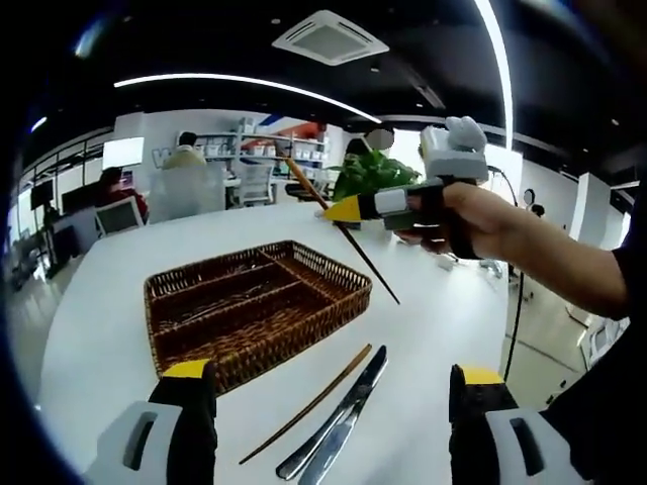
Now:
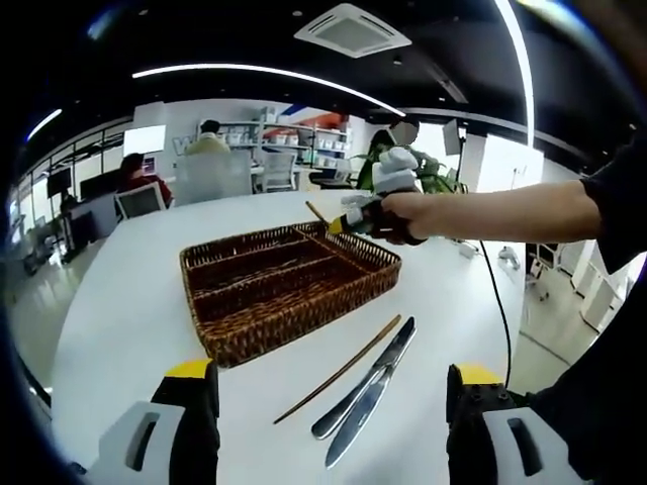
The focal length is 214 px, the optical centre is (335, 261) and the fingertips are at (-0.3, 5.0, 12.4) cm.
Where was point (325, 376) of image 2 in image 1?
[289, 417]
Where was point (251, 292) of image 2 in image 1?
[212, 325]
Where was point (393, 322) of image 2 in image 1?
[363, 353]
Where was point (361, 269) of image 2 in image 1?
[327, 296]
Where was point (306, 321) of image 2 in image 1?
[267, 358]
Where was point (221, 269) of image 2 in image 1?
[184, 299]
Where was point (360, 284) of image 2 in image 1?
[324, 314]
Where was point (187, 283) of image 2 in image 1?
[149, 317]
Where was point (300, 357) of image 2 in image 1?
[262, 396]
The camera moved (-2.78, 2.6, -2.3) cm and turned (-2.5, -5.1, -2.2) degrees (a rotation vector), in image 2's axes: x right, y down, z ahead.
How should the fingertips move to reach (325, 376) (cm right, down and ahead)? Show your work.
In image 1: (289, 417)
Lens distortion: too large to triangulate
Depth by eye ≈ 21.0 cm
Right of the camera ≈ -1.1 cm
Down from the camera ≈ 12.6 cm
Offset = (right, down, depth) − fingertips = (-1.1, 12.6, 21.0) − (-0.3, 5.0, 12.4) = (-0.8, 7.6, 8.6) cm
Would the fingertips close on that exact spot? no
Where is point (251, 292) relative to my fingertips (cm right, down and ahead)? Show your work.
In image 1: (212, 325)
Lens distortion: too large to triangulate
Depth by eye ≈ 27.8 cm
Right of the camera ≈ -11.6 cm
Down from the camera ≈ 4.3 cm
Offset = (right, down, depth) − fingertips = (-11.6, 4.3, 27.8) − (-0.3, 5.0, 12.4) = (-11.3, -0.7, 15.4) cm
Would the fingertips close on that exact spot? no
